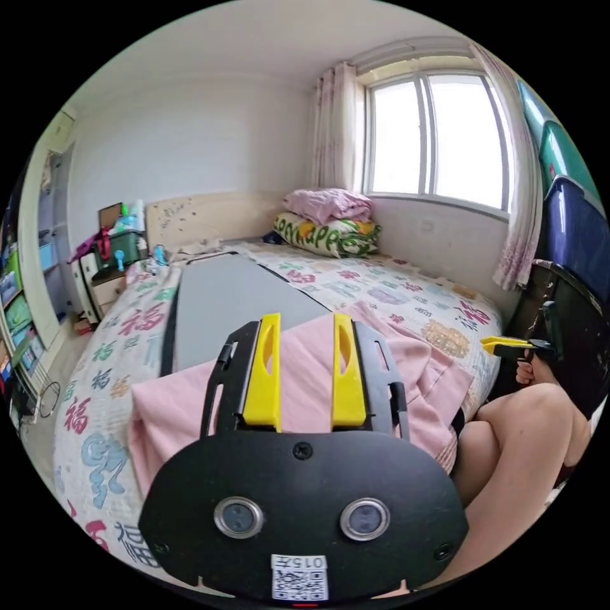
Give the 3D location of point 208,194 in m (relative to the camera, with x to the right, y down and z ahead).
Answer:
(-1.208, -1.404, 1.666)

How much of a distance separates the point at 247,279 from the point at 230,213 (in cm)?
164.2

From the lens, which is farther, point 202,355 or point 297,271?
point 297,271

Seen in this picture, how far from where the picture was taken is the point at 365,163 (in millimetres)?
1597

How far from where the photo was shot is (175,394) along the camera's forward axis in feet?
0.880

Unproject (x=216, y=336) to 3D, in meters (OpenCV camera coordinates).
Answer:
(-0.248, 0.065, 0.438)

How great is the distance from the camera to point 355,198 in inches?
53.07

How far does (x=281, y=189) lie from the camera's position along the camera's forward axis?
209.8 centimetres

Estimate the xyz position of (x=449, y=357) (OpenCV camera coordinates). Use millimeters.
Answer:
(370, 120, 379)

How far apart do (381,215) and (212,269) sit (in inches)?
59.80

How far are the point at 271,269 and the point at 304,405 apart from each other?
873 mm

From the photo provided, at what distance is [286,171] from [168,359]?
2.639 meters

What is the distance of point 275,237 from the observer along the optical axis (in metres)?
1.944

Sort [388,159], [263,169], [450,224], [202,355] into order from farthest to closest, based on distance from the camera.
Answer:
[263,169]
[388,159]
[450,224]
[202,355]

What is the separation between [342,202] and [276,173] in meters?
1.374

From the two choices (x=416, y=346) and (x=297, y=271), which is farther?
(x=297, y=271)

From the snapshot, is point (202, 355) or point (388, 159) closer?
point (202, 355)

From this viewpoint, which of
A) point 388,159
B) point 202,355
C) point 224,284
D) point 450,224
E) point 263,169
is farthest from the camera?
point 263,169

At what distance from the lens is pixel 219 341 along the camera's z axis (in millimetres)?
421

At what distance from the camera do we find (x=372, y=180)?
168.4 centimetres

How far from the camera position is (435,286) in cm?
96.5

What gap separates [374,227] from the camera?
1.514 metres

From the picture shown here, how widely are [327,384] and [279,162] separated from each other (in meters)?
2.723
